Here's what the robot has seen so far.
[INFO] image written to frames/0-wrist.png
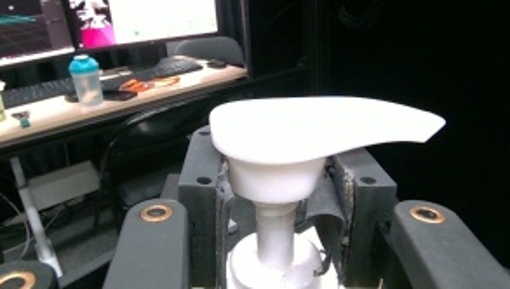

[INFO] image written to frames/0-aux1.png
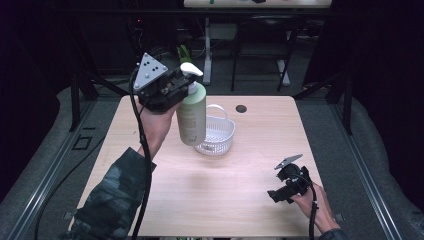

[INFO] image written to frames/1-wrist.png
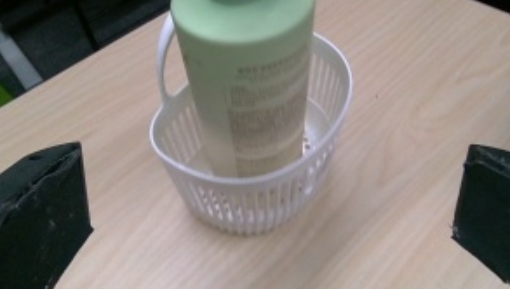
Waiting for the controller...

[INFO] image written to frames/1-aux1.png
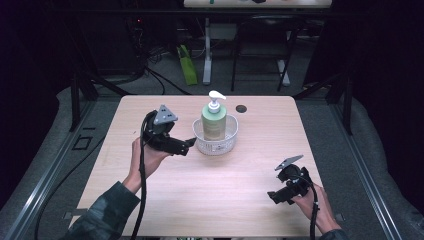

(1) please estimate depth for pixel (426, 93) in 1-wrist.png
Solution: Roughly 40.2 cm
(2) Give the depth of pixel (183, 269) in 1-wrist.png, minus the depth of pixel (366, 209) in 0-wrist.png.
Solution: 22.1 cm
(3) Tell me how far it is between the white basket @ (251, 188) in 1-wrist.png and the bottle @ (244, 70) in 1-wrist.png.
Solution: Roughly 8.5 cm
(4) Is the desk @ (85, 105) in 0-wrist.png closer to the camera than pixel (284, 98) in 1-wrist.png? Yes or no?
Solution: No
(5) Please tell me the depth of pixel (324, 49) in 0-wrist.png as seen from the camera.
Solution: Roughly 142.1 cm
